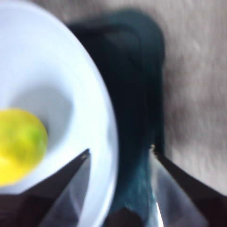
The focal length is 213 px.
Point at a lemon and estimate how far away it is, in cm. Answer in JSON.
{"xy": [3, 147], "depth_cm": 13.0}
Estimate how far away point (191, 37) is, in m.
0.13
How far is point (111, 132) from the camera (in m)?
0.14
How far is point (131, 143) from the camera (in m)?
0.15
